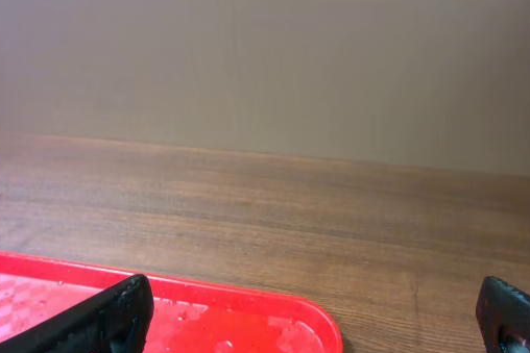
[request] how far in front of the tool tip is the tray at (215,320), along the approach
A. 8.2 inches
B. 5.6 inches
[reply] B.
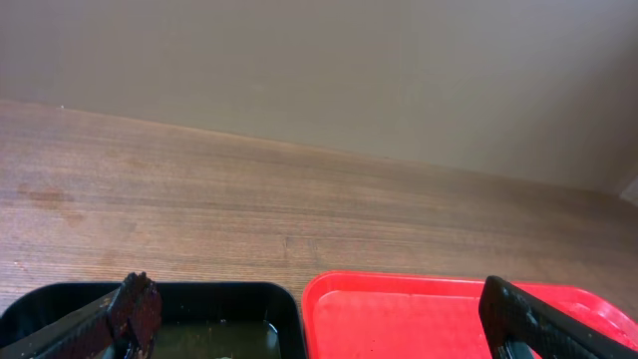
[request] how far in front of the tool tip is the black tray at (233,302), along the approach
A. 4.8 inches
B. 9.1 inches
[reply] A.
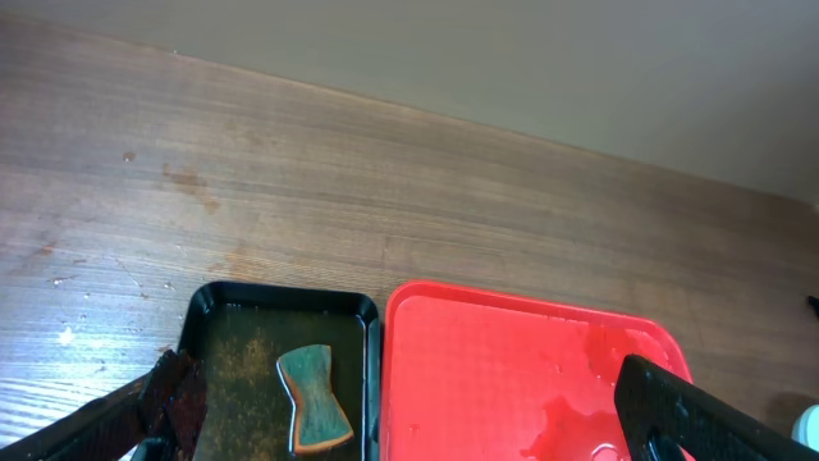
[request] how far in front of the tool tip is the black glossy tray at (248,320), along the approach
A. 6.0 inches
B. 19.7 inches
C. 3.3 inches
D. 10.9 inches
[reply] D.
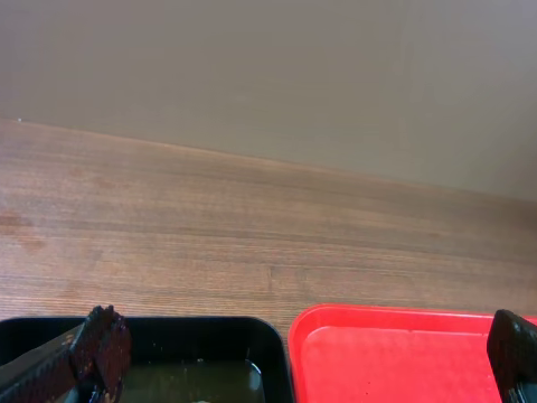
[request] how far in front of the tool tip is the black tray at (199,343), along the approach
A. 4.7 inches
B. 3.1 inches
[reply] A.
